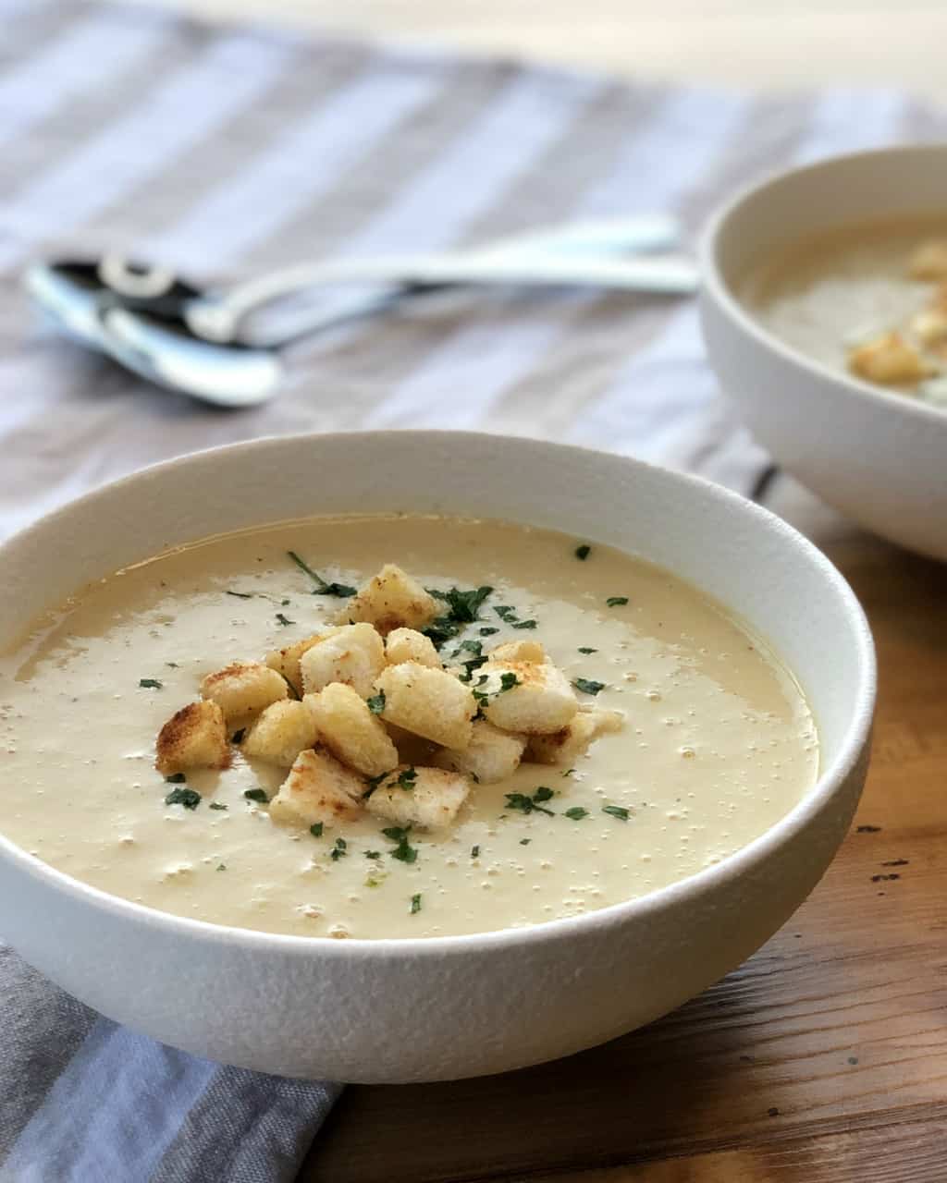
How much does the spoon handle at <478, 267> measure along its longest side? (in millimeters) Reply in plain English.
In the real world, the longest dimension of the spoon handle at <478, 267> is about 139 mm.

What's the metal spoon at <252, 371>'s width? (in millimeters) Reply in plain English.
To grasp the metal spoon at <252, 371>, the gripper must open about 36 mm.

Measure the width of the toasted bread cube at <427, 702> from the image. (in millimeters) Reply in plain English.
The true width of the toasted bread cube at <427, 702> is 12 mm.

